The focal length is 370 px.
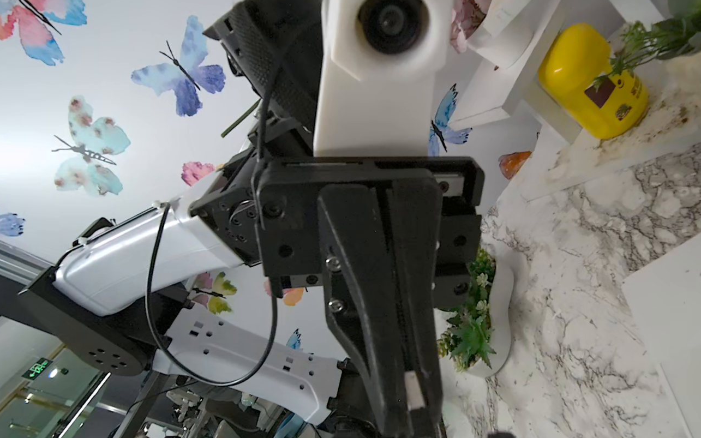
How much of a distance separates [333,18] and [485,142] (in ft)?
2.034

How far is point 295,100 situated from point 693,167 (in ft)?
1.235

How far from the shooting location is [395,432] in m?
0.096

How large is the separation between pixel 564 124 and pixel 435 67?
17.83 inches

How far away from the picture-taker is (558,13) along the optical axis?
0.378 metres

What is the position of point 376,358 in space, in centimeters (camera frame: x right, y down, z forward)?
(0.8, 3.8, 10.4)

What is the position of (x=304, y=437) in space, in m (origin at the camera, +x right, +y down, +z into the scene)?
(-0.101, 0.467, 0.831)

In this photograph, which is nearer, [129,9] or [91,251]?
[91,251]

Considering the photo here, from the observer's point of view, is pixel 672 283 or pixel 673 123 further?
pixel 673 123

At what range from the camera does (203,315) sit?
0.429 m

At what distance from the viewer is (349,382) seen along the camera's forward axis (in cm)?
44.9

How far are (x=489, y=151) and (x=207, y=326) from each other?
1.743 ft

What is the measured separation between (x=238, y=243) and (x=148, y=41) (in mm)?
512

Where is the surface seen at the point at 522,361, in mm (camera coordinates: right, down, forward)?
(198, 153, 383)

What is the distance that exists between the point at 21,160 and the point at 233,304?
1.278ft

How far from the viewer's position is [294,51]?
0.578 feet

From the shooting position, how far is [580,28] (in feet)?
1.204

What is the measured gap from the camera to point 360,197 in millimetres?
120

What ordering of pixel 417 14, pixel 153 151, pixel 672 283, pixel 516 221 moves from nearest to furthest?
1. pixel 417 14
2. pixel 672 283
3. pixel 516 221
4. pixel 153 151

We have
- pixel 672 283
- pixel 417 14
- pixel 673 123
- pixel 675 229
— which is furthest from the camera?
pixel 673 123

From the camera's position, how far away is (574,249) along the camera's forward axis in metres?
0.393

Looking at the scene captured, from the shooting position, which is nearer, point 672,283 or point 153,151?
point 672,283

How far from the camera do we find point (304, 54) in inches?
6.99
